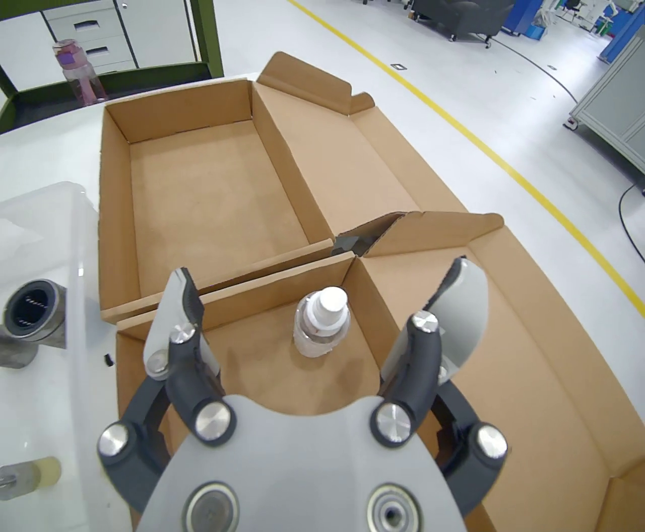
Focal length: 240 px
Which is farther out, pixel (223, 16) or pixel (391, 87)?
(A) pixel (391, 87)
(B) pixel (223, 16)
Answer: (B) pixel (223, 16)
What's the distance from my viewpoint to pixel (167, 204)?
(A) 57 centimetres
(B) 32 centimetres
(C) 10 centimetres
(D) 18 centimetres
Answer: (B) 32 centimetres
Distance from pixel (62, 271) to pixel (378, 97)?
(A) 199 centimetres
(B) 129 centimetres
(C) 471 centimetres
(D) 306 centimetres
Answer: (A) 199 centimetres
Taking 80 centimetres as the threshold, is pixel (284, 224) beyond it from the camera?
(A) Yes
(B) No
Answer: (B) No
Estimate depth: pixel (62, 271).
(A) 50 centimetres
(B) 14 centimetres
(C) 27 centimetres
Answer: (C) 27 centimetres
Estimate how far from the lens pixel (378, 97) is.
(A) 306 centimetres
(B) 169 centimetres
(C) 52 centimetres
(D) 94 centimetres
Answer: (B) 169 centimetres
Tell me the distance from the camera to pixel (439, 79).
(A) 356 centimetres
(B) 636 centimetres
(C) 112 centimetres
(D) 199 centimetres
Answer: (D) 199 centimetres
